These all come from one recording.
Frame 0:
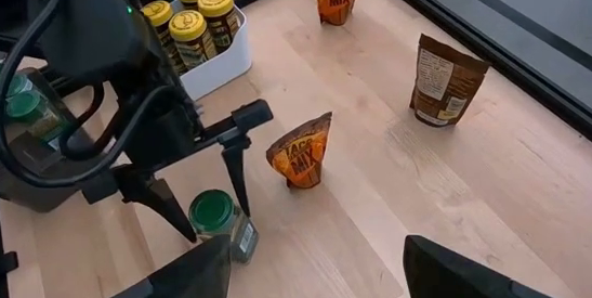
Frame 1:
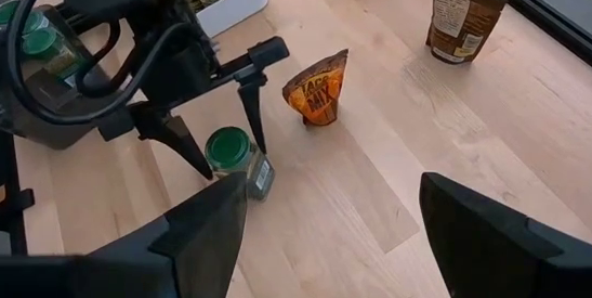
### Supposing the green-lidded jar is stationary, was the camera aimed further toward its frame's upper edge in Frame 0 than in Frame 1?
yes

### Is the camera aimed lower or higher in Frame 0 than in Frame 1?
higher

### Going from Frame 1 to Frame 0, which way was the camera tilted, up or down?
up

